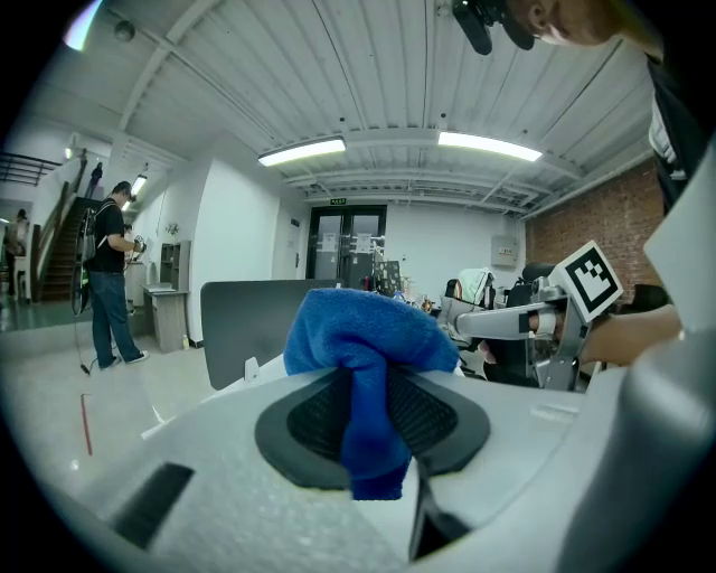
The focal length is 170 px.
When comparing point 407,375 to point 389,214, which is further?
point 389,214

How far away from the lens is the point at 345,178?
2.658m

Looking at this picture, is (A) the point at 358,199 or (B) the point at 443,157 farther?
(A) the point at 358,199

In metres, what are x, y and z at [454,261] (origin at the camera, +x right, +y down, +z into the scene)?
(1.895, -0.467, 3.252)

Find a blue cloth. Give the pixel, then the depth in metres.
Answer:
(364, 347), 0.093 metres

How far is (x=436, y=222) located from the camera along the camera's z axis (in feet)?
10.855

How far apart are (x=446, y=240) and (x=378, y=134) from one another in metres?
2.404

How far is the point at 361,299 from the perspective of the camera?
9.7cm

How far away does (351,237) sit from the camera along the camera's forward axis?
3.825 meters

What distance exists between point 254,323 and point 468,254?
3.792 meters

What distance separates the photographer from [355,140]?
1.753 m

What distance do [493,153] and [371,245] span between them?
281.4cm

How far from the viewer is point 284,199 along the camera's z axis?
291.6 centimetres

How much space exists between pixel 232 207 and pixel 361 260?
8.717 feet

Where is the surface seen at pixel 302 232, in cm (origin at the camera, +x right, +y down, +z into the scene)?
(-138.0, -118.2, 366.6)

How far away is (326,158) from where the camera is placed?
2341mm

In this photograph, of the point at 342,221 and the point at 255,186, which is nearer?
the point at 255,186

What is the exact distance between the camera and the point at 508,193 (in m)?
2.400
